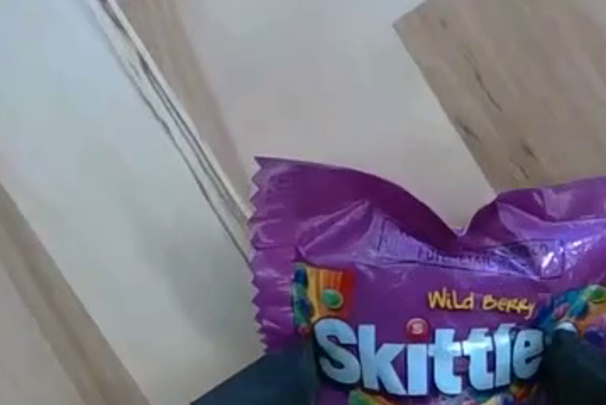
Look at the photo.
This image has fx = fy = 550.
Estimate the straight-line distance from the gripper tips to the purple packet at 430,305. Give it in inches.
0.8
